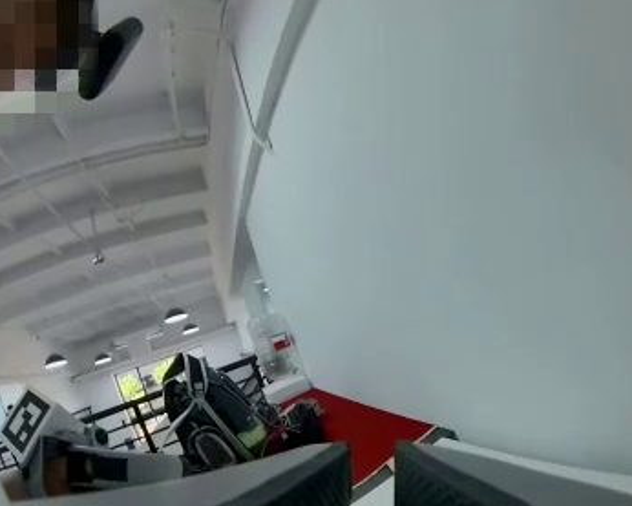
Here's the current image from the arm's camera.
Q1. Between pixel (123, 349) and pixel (499, 411), what's closest to the camera? Format: JSON
A1. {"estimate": "pixel (499, 411)"}

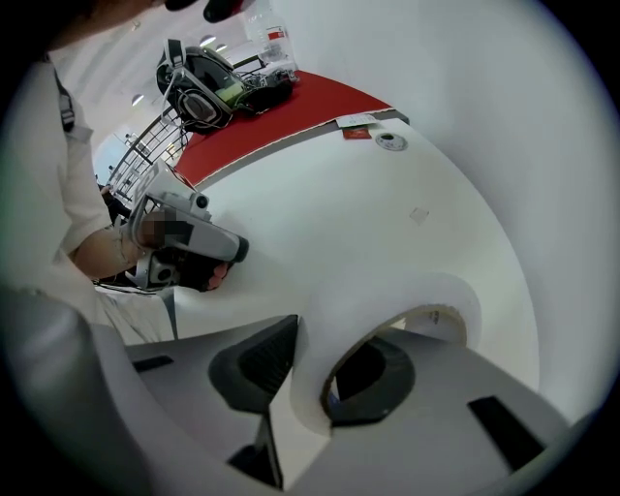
Q2. Between pixel (273, 122) and pixel (208, 309), what's closest to the camera? Format: JSON
A2. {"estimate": "pixel (208, 309)"}

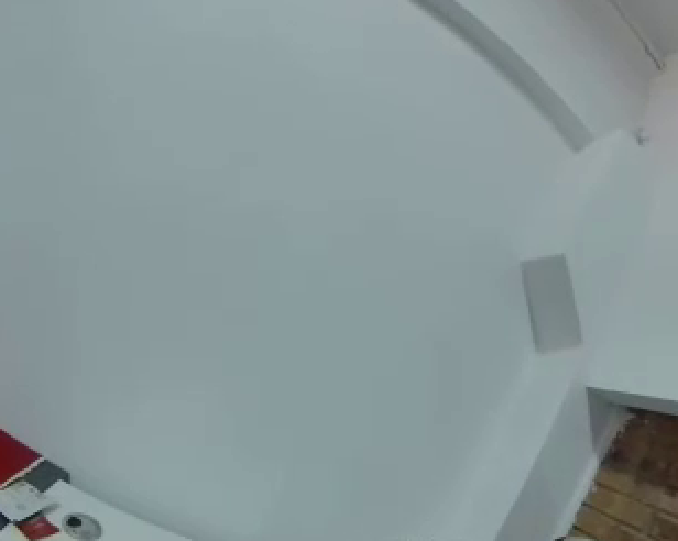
Q3. Between pixel (399, 436) and pixel (478, 221), what's closest to the camera? Format: JSON
A3. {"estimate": "pixel (399, 436)"}

